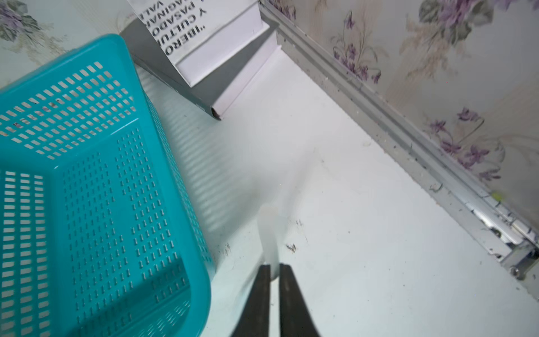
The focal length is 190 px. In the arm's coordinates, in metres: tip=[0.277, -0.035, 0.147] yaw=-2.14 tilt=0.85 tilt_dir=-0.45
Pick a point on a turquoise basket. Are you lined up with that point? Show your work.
Turquoise basket: at (107, 264)
Spot straight below the gripper: (288, 260)
Gap right in the picture ≈ -0.241 m
Gap up in the picture ≈ -0.009 m
Picture right, in the arm's axes = (cos(yaw), sin(yaw)) = (cos(-2.14), sin(-2.14)) = (-0.539, -0.842)
Picture up, in the arm's axes = (-sin(yaw), cos(yaw)) = (0.842, -0.539)
Move = gap right * picture right + gap up * picture up = -0.241 * (-0.539, -0.842) + (-0.009) * (0.842, -0.539) = (0.122, 0.208) m
New position = tip + move = (0.277, -0.035) + (0.122, 0.208) = (0.399, 0.173) m
Length of the move = sqrt(0.122^2 + 0.208^2) = 0.241 m
Lined up (within 0.02 m)? 0.241 >= 0.02, so no
